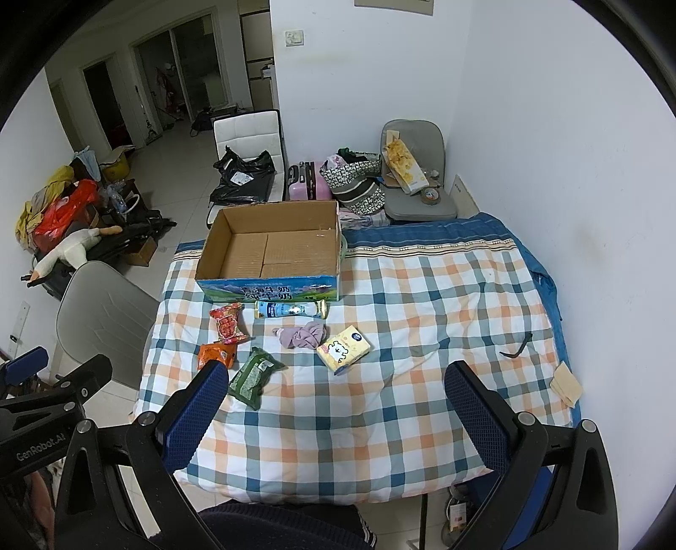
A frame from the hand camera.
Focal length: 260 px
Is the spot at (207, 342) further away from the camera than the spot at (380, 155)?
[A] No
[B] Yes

[A] No

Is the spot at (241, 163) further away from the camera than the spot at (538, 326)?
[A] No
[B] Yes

[B] Yes

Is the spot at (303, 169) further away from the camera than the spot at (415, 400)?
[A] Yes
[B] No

[A] Yes

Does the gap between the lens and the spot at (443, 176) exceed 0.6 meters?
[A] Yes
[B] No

[A] Yes

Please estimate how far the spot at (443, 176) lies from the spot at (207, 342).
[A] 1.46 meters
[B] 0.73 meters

[A] 1.46 meters

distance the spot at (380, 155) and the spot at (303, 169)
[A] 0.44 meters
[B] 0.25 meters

[A] 0.44 meters

